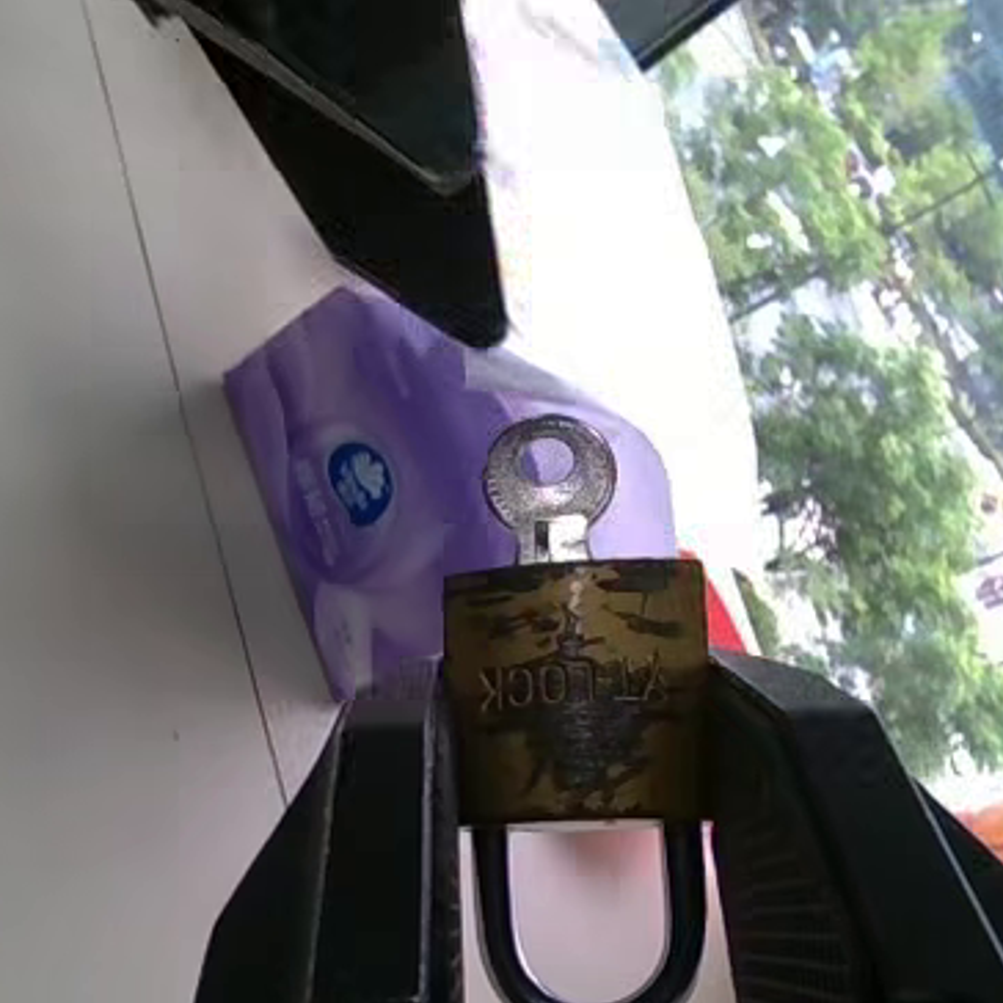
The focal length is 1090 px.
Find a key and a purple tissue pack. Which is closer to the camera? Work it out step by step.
Key: at (538, 489), depth ≈ 11.2 cm
Purple tissue pack: at (389, 467), depth ≈ 30.3 cm
Depths: 11.2 < 30.3
Closer to the camera: key
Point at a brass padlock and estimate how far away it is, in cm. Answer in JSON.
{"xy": [571, 742], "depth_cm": 9.5}
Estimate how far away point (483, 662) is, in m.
0.099
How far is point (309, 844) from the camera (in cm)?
7.0
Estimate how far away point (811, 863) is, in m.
0.068
